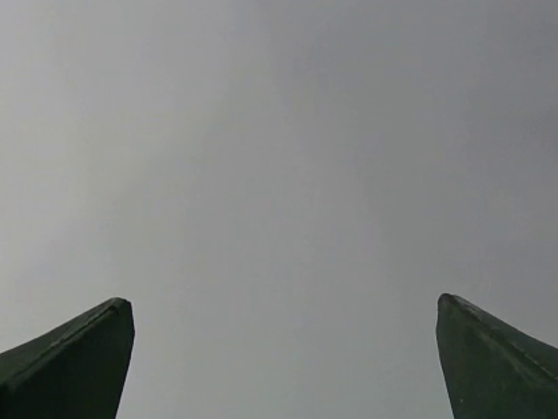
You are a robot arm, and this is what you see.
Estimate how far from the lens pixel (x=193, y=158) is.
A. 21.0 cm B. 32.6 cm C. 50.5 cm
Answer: C. 50.5 cm
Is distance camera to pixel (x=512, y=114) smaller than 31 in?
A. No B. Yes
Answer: B. Yes
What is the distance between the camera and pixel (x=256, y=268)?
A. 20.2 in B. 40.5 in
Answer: A. 20.2 in
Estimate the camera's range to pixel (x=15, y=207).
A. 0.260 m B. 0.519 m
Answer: B. 0.519 m
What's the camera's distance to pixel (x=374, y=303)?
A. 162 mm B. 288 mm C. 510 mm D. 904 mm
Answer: C. 510 mm
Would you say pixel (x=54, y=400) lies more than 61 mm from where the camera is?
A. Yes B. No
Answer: A. Yes
